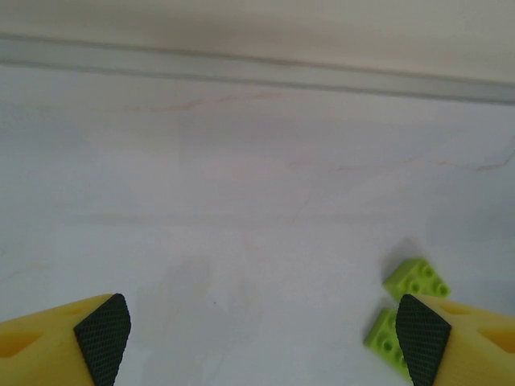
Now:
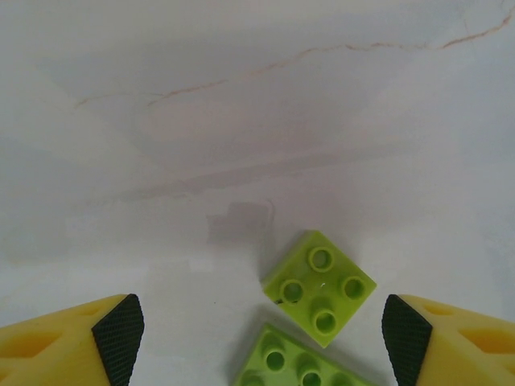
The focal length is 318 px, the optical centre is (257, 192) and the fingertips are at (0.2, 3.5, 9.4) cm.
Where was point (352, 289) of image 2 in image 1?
[441, 291]
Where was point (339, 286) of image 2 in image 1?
[436, 287]
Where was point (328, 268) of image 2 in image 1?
[431, 277]
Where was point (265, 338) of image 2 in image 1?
[389, 316]
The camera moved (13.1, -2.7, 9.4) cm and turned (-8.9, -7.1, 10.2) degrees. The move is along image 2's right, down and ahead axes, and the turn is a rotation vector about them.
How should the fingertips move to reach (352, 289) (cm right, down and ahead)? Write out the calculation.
In image 1: (441, 291)
Lens distortion: small
Corrected for the turn = (441, 291) rotated by (8.9, 7.1, -10.2) degrees = (503, 206)
Disparity in x = 503 - 352 = 151 px
Pixels from centre = 503 - 257 = 246 px
Depth = (focal length × move right - pixels from centre × move ahead) / disparity = (318 × 13.1 - 246 × 9.4) / 151 = (4165.8 - 2312.4) / 151 = 1853.4 / 151 = 12.3 cm
Right of the camera = (x - centre x) × depth / focal length = (352 - 257) × 12.3 / 318 = 3.7 cm
Down from the camera = (y - centre y) × depth / focal length = (289 - 192) × 12.3 / 318 = 3.8 cm
From the fingertips = (right, down, depth) - fingertips = (3.7, 3.8, 12.3) - (0.2, 3.5, 9.4) = (3.5, 0.3, 2.9) cm
Between the fingers? no
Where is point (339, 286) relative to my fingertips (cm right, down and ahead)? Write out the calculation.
In image 1: (436, 287)
Lens distortion: small
Corrected for the turn = (436, 287) rotated by (8.9, 7.1, -10.2) degrees = (497, 203)
Disparity in x = 497 - 339 = 158 px
Pixels from centre = 497 - 257 = 240 px
Depth = (focal length × move right - pixels from centre × move ahead) / disparity = (318 × 13.1 - 240 × 9.4) / 158 = (4165.8 - 2256) / 158 = 1909.8 / 158 = 12.1 cm
Right of the camera = (x - centre x) × depth / focal length = (339 - 257) × 12.1 / 318 = 3.1 cm
Down from the camera = (y - centre y) × depth / focal length = (286 - 192) × 12.1 / 318 = 3.6 cm
From the fingertips = (right, down, depth) - fingertips = (3.1, 3.6, 12.1) - (0.2, 3.5, 9.4) = (2.9, 0.1, 2.7) cm
Between the fingers? no
